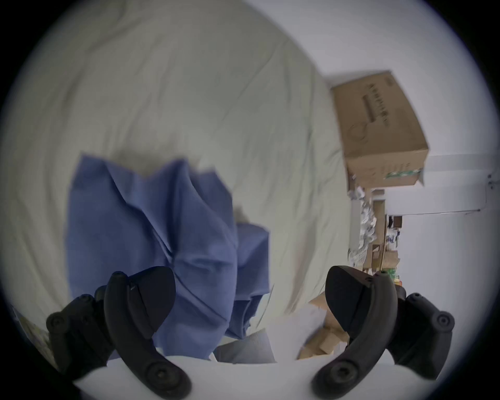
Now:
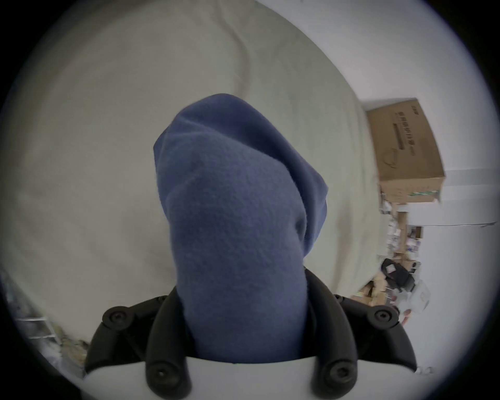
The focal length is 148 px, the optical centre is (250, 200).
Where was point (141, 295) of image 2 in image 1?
out of view
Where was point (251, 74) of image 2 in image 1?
out of view
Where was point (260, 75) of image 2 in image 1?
out of view
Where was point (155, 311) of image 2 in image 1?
on the gripper
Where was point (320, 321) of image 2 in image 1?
on the gripper
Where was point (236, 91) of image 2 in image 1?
out of view
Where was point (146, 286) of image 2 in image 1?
out of view
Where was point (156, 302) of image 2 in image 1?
on the gripper
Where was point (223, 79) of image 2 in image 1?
out of view
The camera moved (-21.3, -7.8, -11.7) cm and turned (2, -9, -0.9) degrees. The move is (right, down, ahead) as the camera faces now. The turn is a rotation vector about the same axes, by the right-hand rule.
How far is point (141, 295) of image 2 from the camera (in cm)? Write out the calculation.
In image 1: out of view, so can't triangulate
Depth ≈ 11.4 cm
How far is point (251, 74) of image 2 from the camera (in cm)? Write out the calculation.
In image 1: out of view, so can't triangulate
Depth ≈ 18.6 cm
